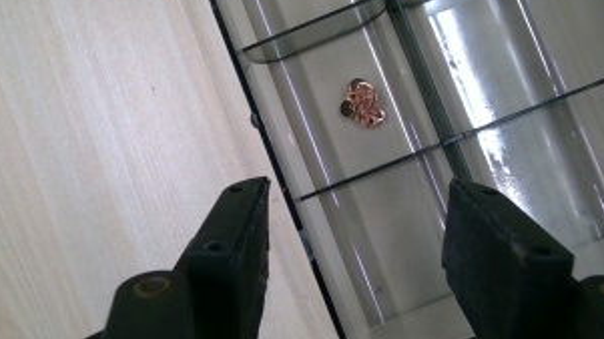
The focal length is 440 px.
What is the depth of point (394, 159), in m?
0.184
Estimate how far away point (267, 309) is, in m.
0.186
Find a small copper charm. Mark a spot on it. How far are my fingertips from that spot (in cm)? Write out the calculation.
Where the fingertips would meet: at (348, 203), depth ≈ 11.2 cm
Small copper charm: at (362, 103), depth ≈ 18.3 cm
Ahead = object depth - fingertip depth = 18.3 - 11.2 = 7.1 cm
Right of the fingertips ≈ 1.1 cm
Down from the fingertips ≈ -3.8 cm
Total distance = √(ahead² + right² + down²) = √(7.1² + 1.1² + (-3.8)²) = 8.1 cm
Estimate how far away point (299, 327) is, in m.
0.185
